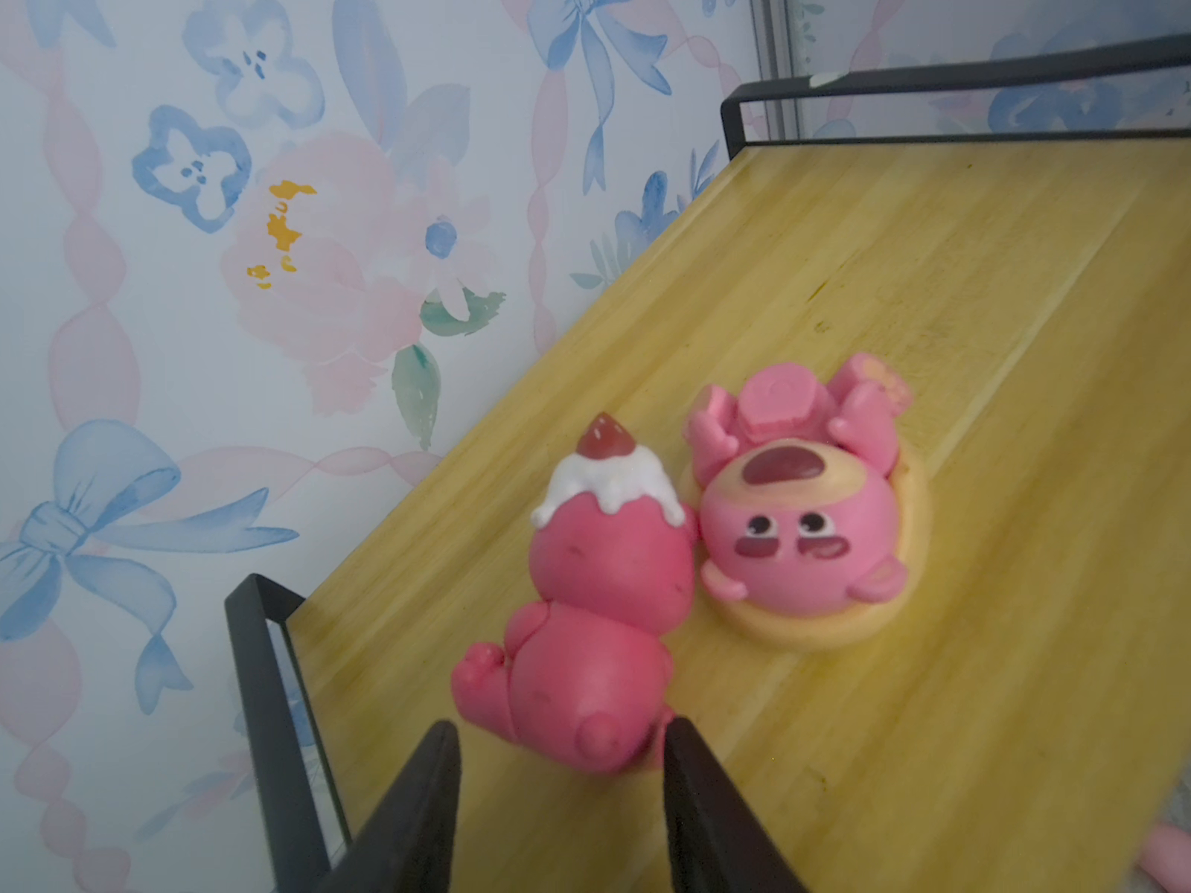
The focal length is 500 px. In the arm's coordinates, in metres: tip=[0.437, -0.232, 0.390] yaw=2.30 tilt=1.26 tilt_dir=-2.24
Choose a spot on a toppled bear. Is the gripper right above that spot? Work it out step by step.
Toppled bear: pixel (591, 610)
Going straight down, the gripper lands at: (556, 746)
Gap right in the image ≈ 0.013 m
Gap up in the image ≈ 0.019 m
Image right, in the arm's axes = (cos(yaw), sin(yaw)) = (cos(2.30), sin(2.30)) = (-0.666, 0.746)
Image up, in the arm's axes = (-sin(yaw), cos(yaw)) = (-0.746, -0.666)
Move = gap right × image right + gap up × image up = 0.013 × (-0.666, 0.746) + 0.019 × (-0.746, -0.666) = (-0.023, -0.003) m
New position = tip + move = (0.437, -0.232) + (-0.023, -0.003) = (0.414, -0.235) m
Length of the move = √((-0.023)² + (-0.003)²) = 0.023 m
Lined up (within 0.02 m)? 0.023 ≥ 0.02, so no
